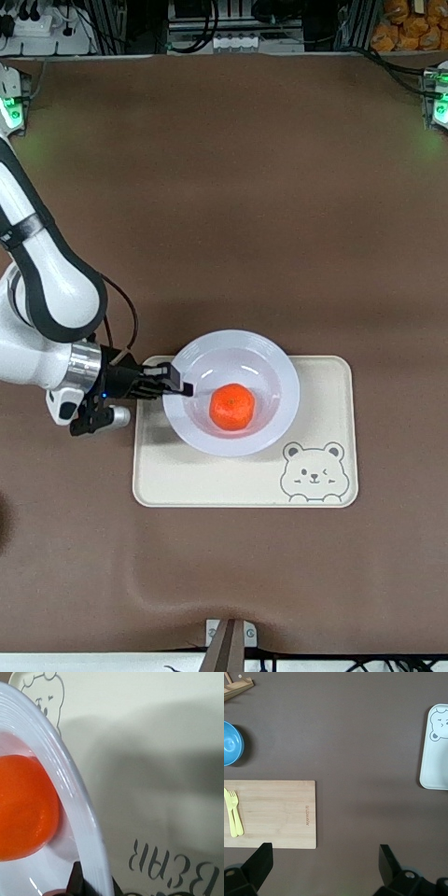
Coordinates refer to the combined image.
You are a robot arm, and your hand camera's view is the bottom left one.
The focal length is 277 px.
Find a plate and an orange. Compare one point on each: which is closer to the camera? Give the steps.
Plate: pixel (35, 750), depth ≈ 13.6 cm
Orange: pixel (5, 806), depth ≈ 16.4 cm
Compare the depths: 13.6 < 16.4
Answer: plate
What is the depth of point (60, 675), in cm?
31.5
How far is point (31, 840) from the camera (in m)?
0.177
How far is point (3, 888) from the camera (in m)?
0.236
